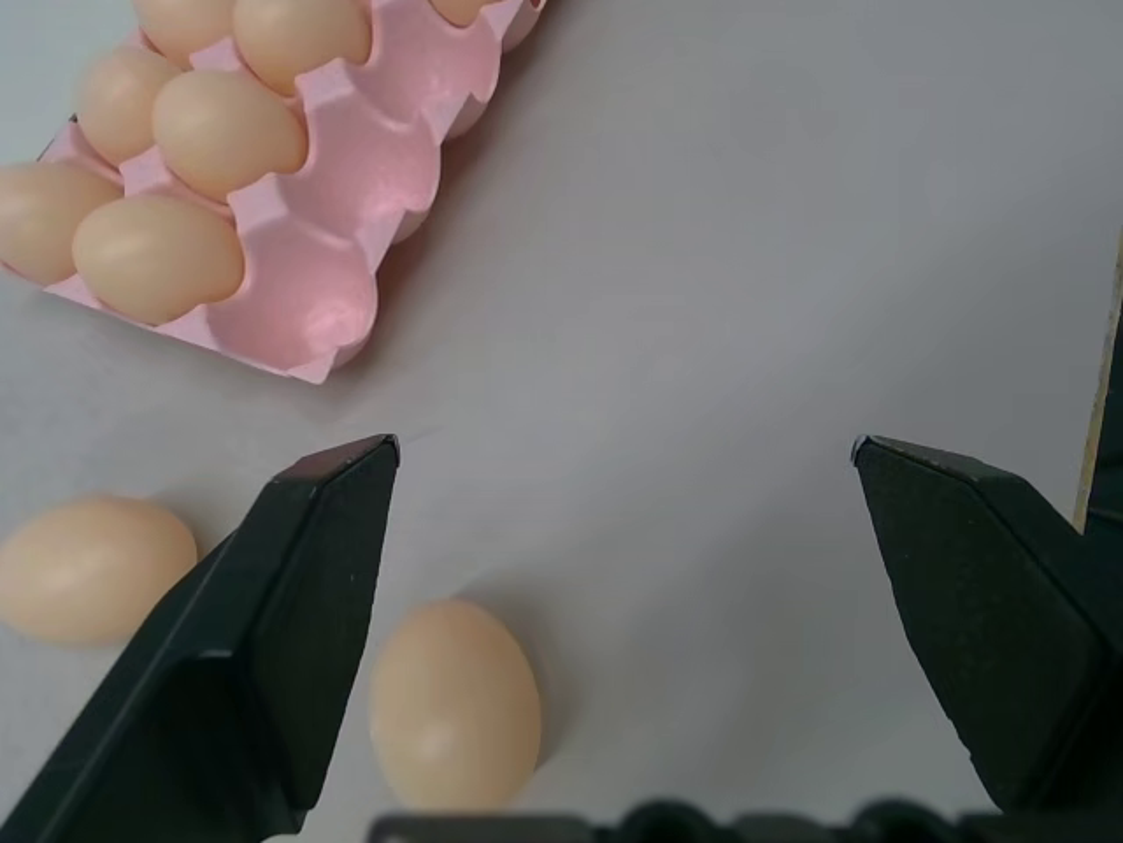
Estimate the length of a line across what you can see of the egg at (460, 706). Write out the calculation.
Physical span ≈ 3.6 cm
Edge pixels: (371, 706), (539, 706)
Span in the image = 539 - 371 = 168 px
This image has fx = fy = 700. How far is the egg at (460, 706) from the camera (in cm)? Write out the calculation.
Depth = focal length * physical span / span in the image = 700 * 3.6 / 168 = 15.0 cm
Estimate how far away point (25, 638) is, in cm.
19.5
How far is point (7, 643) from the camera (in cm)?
19.5
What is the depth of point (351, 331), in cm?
20.5
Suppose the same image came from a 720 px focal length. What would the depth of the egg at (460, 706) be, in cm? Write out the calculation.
Depth = focal length * physical span / span in the image = 720 * 3.6 / 168 = 15.4 cm
